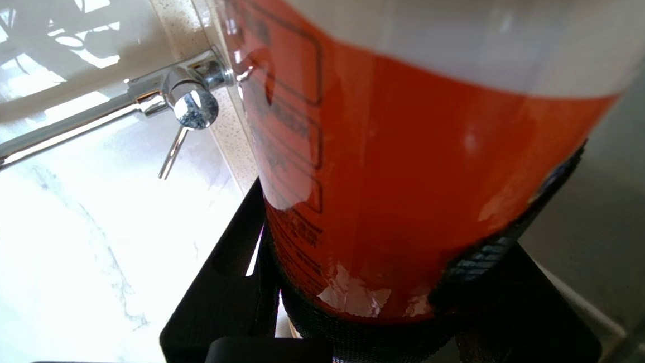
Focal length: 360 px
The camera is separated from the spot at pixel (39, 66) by 38.7 centimetres.
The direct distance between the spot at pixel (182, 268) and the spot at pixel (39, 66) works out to 37.1 centimetres.
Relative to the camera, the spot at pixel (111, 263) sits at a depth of 55.4 centimetres.
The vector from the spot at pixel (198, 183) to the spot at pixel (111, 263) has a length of 17.8 centimetres.
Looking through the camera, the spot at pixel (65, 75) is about 40.2 centimetres away.
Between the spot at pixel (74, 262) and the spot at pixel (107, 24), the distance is 33.2 centimetres.
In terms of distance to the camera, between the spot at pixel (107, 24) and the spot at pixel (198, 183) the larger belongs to the spot at pixel (198, 183).
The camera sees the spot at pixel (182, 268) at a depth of 63.3 centimetres.
